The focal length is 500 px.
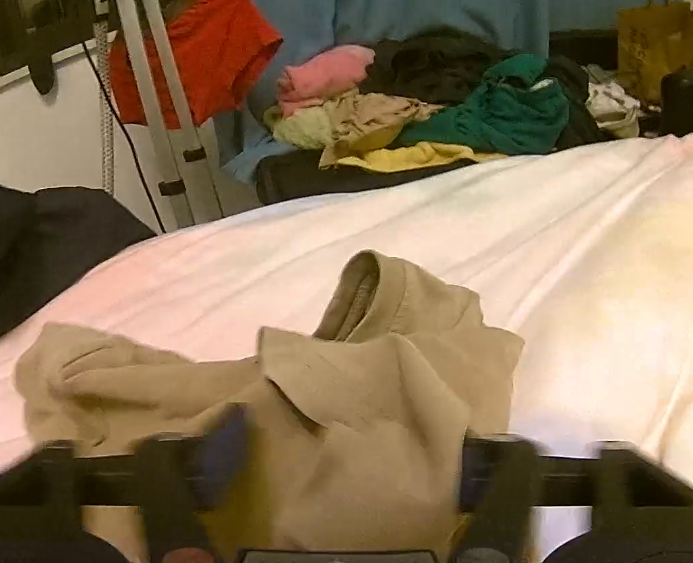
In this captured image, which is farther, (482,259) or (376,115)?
(376,115)

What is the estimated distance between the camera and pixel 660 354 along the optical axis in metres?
0.235

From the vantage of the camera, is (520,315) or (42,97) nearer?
(520,315)

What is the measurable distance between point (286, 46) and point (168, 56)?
37.4 centimetres

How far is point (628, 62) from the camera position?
1225 millimetres

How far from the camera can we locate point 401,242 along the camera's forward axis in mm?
356

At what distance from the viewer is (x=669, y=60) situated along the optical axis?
3.586ft

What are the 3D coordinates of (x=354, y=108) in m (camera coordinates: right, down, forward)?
(0.019, -0.369, 1.033)

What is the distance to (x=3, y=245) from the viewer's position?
13.01 inches

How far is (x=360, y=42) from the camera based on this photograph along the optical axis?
4.005 feet

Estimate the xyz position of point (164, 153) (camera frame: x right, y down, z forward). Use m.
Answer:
(-0.362, -0.257, 0.940)

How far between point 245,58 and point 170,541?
100.6 cm

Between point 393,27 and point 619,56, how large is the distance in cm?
70.1

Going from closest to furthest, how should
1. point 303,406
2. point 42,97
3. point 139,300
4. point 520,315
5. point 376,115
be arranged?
point 303,406
point 520,315
point 139,300
point 376,115
point 42,97

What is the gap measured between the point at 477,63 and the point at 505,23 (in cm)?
38.5

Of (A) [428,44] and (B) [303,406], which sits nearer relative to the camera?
(B) [303,406]

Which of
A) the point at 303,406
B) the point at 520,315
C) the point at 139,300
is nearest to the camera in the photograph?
the point at 303,406

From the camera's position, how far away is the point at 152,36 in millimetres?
858

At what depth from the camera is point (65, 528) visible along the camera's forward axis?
2.36 inches

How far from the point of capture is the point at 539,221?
35.1 centimetres

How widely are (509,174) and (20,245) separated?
1.372 ft

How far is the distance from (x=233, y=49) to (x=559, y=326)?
2.910ft

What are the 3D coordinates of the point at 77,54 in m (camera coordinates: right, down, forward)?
(-0.804, -0.690, 1.255)
